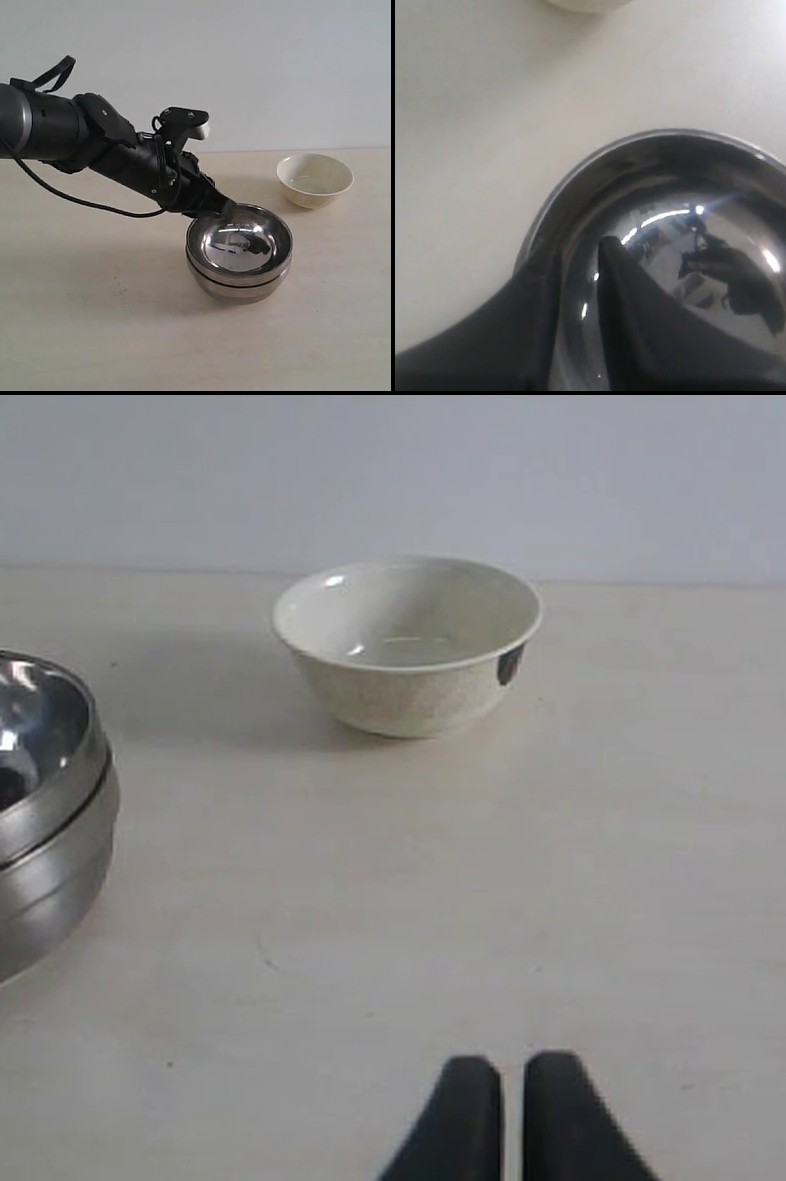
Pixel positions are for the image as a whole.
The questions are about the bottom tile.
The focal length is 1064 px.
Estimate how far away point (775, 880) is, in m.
0.42
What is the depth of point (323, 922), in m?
0.40
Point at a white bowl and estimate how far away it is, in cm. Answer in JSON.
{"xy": [407, 640], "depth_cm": 56.1}
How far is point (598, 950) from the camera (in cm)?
38.4
